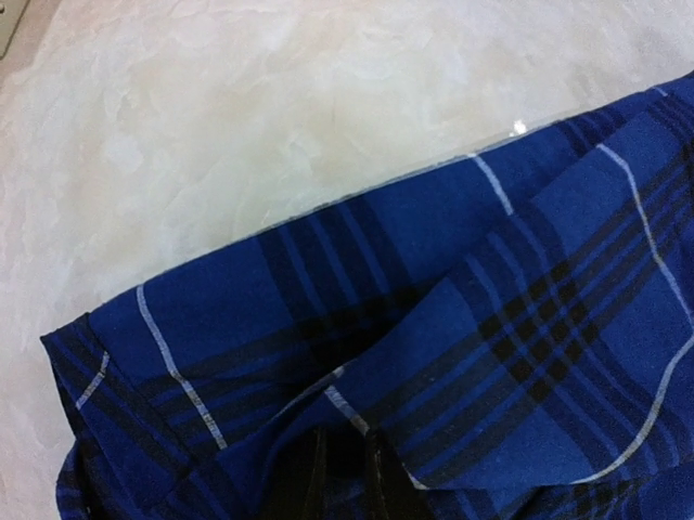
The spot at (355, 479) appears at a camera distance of 9.7 centimetres.
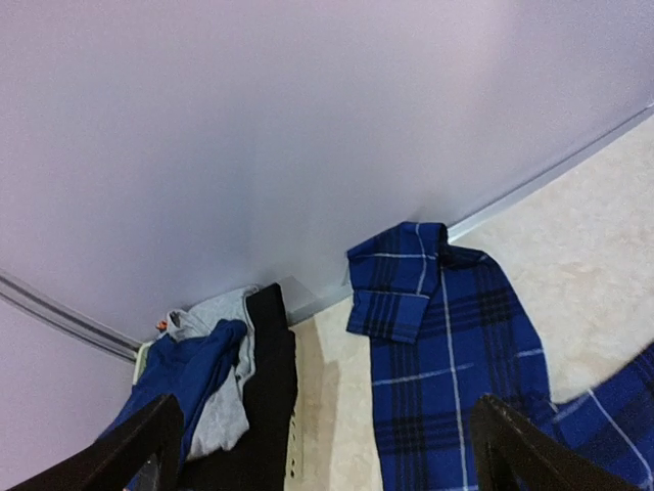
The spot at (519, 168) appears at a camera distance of 37.3 centimetres.
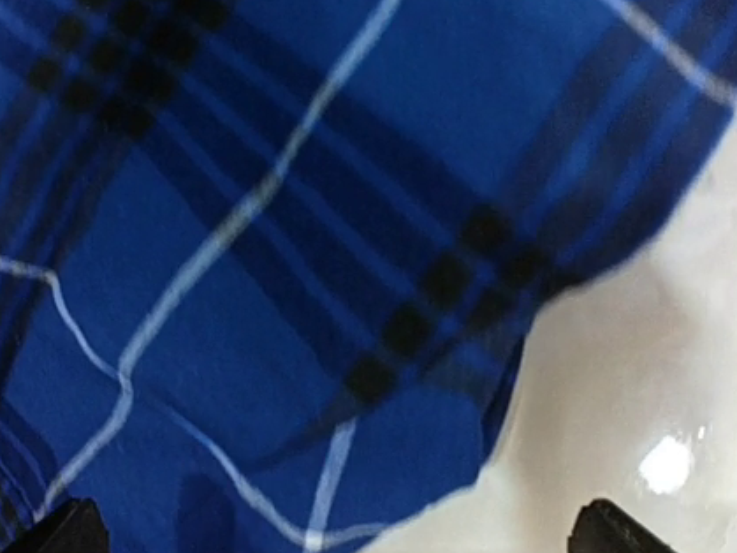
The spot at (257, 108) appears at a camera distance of 11.3 centimetres.
